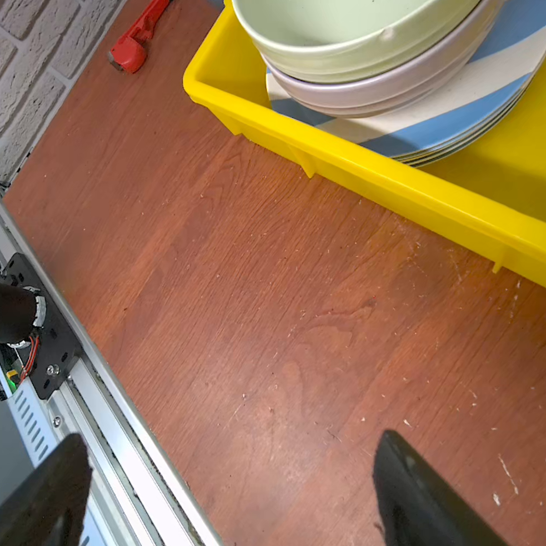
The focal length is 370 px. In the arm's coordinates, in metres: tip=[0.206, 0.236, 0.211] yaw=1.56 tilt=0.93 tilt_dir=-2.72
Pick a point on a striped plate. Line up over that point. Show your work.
Striped plate: pixel (526, 30)
Spot straight below the gripper: (370, 406)
Gap right in the image ≈ 0.132 m
Gap up in the image ≈ 0.212 m
Image right, in the arm's axes = (cos(yaw), sin(yaw)) = (cos(1.56), sin(1.56)) = (0.011, 1.000)
Image up, in the arm's axes = (-sin(yaw), cos(yaw)) = (-1.000, 0.011)
Move = gap right × image right + gap up × image up = 0.132 × (0.011, 1.000) + 0.212 × (-1.000, 0.011) = (-0.211, 0.134) m
New position = tip + move = (0.206, 0.236) + (-0.211, 0.134) = (-0.005, 0.370) m
Distance to move = √((-0.211)² + 0.134²) = 0.250 m
Already lined up (within 0.02 m)? 0.250 ≥ 0.02, so no
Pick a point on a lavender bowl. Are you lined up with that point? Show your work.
Lavender bowl: pixel (410, 81)
Spot straight below the gripper: (370, 406)
Gap right in the image ≈ 0.060 m
Gap up in the image ≈ 0.169 m
Image right, in the arm's axes = (cos(yaw), sin(yaw)) = (cos(1.56), sin(1.56)) = (0.011, 1.000)
Image up, in the arm's axes = (-sin(yaw), cos(yaw)) = (-1.000, 0.011)
Move = gap right × image right + gap up × image up = 0.060 × (0.011, 1.000) + 0.169 × (-1.000, 0.011) = (-0.168, 0.062) m
New position = tip + move = (0.206, 0.236) + (-0.168, 0.062) = (0.038, 0.298) m
Distance to move = √((-0.168)² + 0.062²) = 0.179 m
Lined up (within 0.02 m)? 0.179 ≥ 0.02, so no
